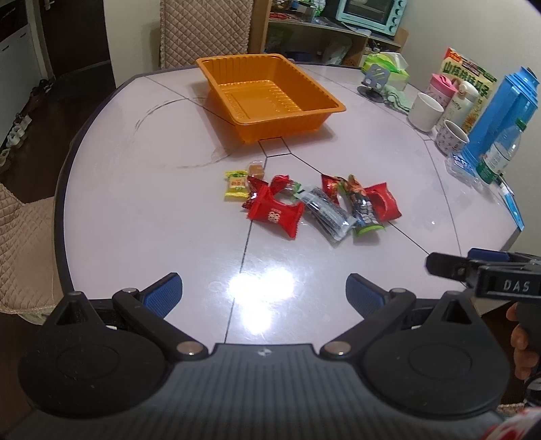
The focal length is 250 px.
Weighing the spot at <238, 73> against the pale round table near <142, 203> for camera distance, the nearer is the pale round table near <142, 203>.
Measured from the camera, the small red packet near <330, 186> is 14.3 inches away.
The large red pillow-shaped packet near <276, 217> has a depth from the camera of 12.5 inches.
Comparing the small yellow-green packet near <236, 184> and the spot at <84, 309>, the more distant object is the small yellow-green packet near <236, 184>.
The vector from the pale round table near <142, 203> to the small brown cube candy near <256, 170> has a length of 6.8 inches.
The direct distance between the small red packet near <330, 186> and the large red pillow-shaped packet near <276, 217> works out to 4.1 inches.
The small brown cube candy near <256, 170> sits 14.6 inches from the camera.
